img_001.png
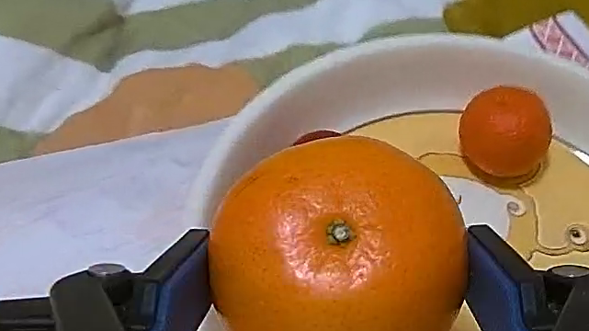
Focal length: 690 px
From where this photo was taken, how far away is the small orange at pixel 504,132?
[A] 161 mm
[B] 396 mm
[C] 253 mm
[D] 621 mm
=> [C]
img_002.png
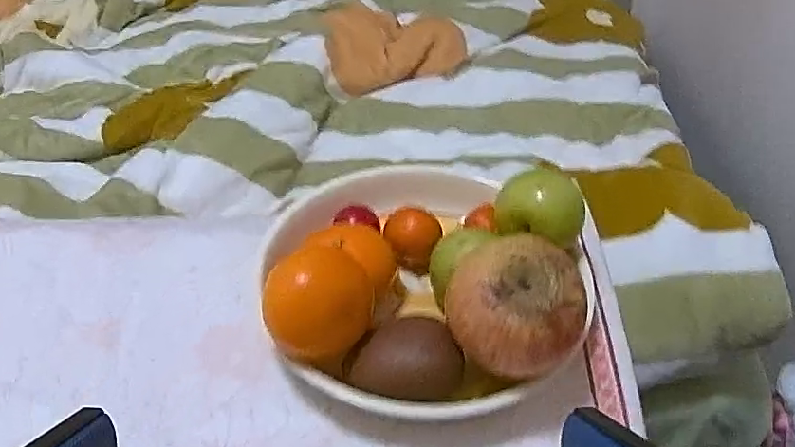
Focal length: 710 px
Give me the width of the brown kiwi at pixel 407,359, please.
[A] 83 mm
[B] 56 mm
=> [B]
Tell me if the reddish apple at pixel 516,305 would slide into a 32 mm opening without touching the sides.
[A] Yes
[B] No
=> [B]
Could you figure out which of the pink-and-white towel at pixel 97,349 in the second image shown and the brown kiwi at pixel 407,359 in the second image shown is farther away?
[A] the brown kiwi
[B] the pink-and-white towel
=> [B]
